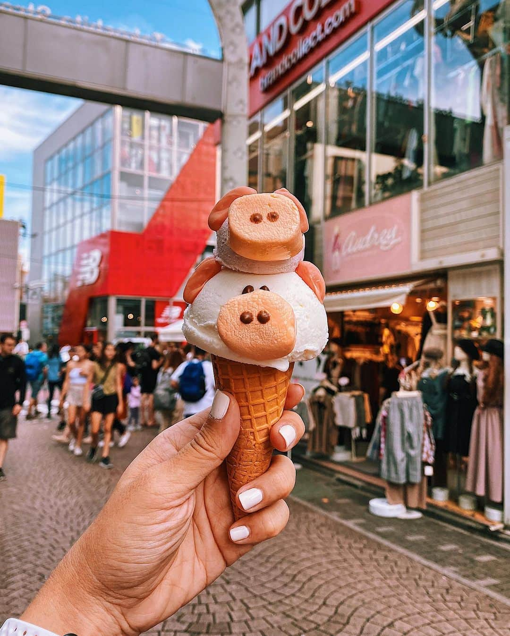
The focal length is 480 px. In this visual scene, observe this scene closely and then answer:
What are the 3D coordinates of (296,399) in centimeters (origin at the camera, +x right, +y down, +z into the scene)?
(18, 35, 207)

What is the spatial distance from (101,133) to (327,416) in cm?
2640

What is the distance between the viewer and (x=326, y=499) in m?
6.96

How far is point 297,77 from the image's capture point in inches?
460

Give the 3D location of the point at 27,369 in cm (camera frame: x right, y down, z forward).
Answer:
(-617, 141, 1313)

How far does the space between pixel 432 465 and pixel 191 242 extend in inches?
812

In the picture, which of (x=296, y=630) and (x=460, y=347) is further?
(x=460, y=347)

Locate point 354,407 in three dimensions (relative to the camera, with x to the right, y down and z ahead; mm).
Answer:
(1753, 1575, 8500)

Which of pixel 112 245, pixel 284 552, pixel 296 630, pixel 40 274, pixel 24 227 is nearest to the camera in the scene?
pixel 296 630

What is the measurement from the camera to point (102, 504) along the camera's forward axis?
6254 millimetres

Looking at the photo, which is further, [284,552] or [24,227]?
[24,227]

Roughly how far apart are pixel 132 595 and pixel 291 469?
0.69 meters

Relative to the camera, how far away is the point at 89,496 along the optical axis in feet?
21.8

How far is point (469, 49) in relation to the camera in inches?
291

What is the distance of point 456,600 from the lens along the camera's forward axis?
4117 millimetres

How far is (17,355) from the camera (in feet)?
25.6

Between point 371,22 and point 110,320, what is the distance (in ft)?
62.2

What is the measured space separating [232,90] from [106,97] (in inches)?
127

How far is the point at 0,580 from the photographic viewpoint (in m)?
4.29

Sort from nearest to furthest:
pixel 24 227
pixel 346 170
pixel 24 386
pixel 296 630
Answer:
pixel 296 630 → pixel 24 386 → pixel 346 170 → pixel 24 227

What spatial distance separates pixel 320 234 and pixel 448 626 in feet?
27.7

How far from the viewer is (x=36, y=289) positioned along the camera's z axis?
3609 centimetres

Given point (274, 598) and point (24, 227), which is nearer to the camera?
point (274, 598)
